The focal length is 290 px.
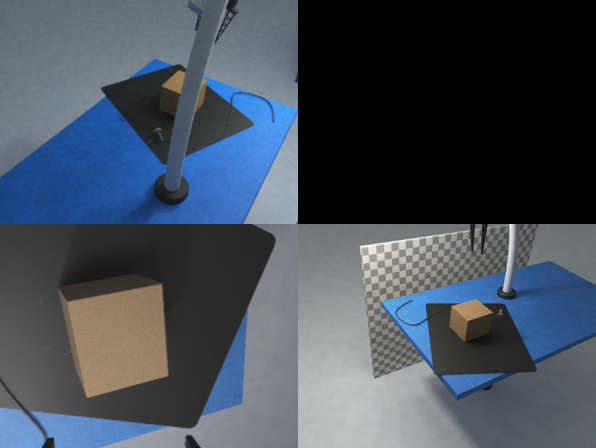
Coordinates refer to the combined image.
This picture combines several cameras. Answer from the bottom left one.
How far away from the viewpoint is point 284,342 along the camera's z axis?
148.8cm

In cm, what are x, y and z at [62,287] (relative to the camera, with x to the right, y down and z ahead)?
(-11.4, -6.4, 37.8)

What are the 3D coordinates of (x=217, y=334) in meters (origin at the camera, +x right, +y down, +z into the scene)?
(0.116, -0.003, 0.508)

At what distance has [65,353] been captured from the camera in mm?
415

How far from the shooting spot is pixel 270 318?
4.616 ft

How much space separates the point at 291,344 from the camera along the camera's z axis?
1511 mm

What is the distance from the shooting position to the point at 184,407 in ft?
1.744

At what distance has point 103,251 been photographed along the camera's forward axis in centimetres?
39.4

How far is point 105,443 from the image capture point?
0.494 meters

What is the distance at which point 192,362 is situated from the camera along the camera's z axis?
0.507m

